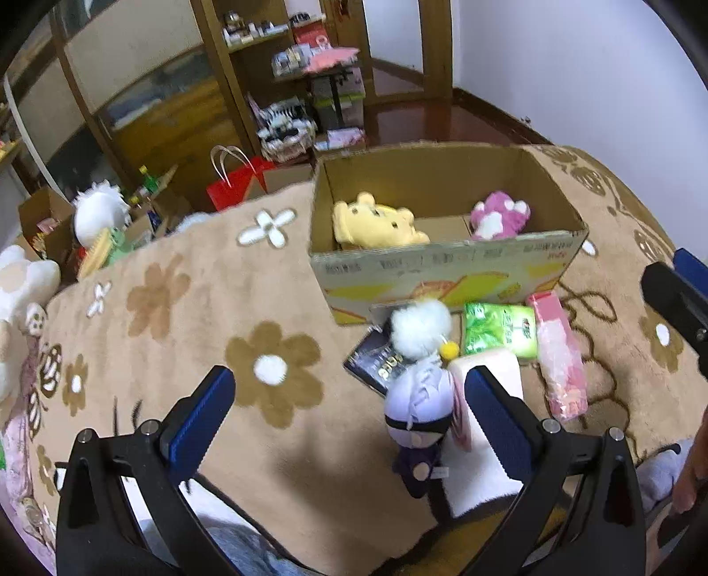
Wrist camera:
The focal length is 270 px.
As far as I can tell, the pink plastic pack near column 559, row 359 is 7.9 inches from the camera.
Along the camera's viewing axis, the purple-haired doll near column 417, row 421 is 6.5 inches out.
The Euclidean distance from the green tissue pack near column 499, row 330 to the pink roll cushion near column 504, row 367 measures 2.1 inches.
In this photo, of the dark book near column 375, row 361 and the pink roll cushion near column 504, row 367, the more distant one is the dark book.
